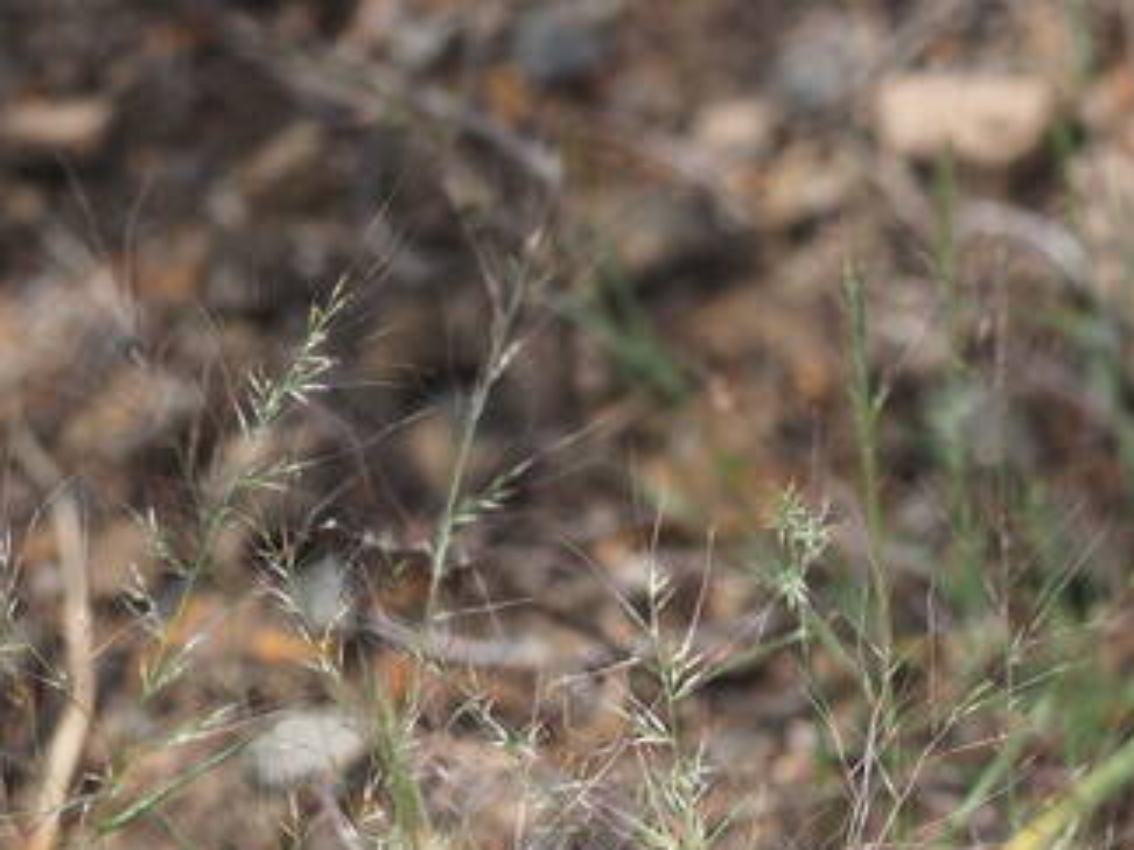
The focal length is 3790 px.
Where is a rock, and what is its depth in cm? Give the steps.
Position in the image: (964, 117)
Edge pixels: (876, 117), (1051, 117)
Span in the image = 1051 - 876 = 175 px
Physical span ≈ 4.2 cm
Distance from the camera = focal length * physical span / span in the image = 3790 * 4.2 / 175 = 91.0 cm
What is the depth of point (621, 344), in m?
0.843
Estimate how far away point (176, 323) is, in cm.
86.6
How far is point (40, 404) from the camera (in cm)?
85.1
